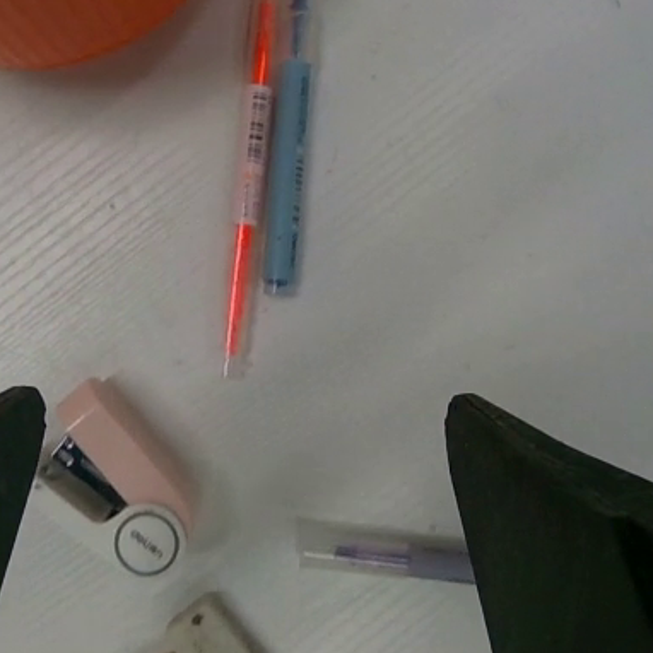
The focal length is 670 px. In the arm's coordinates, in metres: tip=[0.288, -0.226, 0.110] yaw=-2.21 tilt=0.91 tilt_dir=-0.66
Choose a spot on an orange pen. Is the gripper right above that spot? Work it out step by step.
Orange pen: pixel (262, 17)
Spot straight below the gripper: (243, 383)
Error right in the picture ≈ 0.006 m
Error up in the picture ≈ 0.128 m
Picture right, in the arm's axes = (cos(yaw), sin(yaw)) = (cos(-2.21), sin(-2.21)) = (-0.597, -0.803)
Picture up, in the arm's axes = (-sin(yaw), cos(yaw)) = (0.803, -0.597)
Move = error right · picture right + error up · picture up = 0.006 · (-0.597, -0.803) + 0.128 · (0.803, -0.597) = (0.099, -0.081) m
Target = tip + move = (0.288, -0.226) + (0.099, -0.081) = (0.387, -0.307) m
Distance to move = √(0.099² + (-0.081)²) = 0.128 m
Lined up (within 0.02 m)? 0.128 ≥ 0.02, so no
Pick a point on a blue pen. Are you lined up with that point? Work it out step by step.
Blue pen: pixel (296, 70)
Spot straight below the gripper: (243, 383)
Error right in the picture ≈ 0.018 m
Error up in the picture ≈ 0.108 m
Picture right, in the arm's axes = (cos(yaw), sin(yaw)) = (cos(-2.21), sin(-2.21)) = (-0.597, -0.803)
Picture up, in the arm's axes = (-sin(yaw), cos(yaw)) = (0.803, -0.597)
Move = error right · picture right + error up · picture up = 0.018 · (-0.597, -0.803) + 0.108 · (0.803, -0.597) = (0.076, -0.079) m
Target = tip + move = (0.288, -0.226) + (0.076, -0.079) = (0.364, -0.305) m
Distance to move = √(0.076² + (-0.079)²) = 0.110 m
Lined up (within 0.02 m)? 0.110 ≥ 0.02, so no
